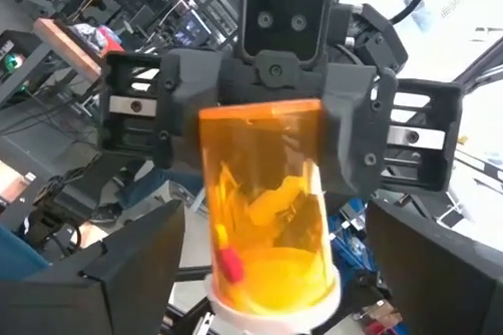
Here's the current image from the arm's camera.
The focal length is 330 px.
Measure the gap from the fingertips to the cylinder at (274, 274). 2.0 cm.
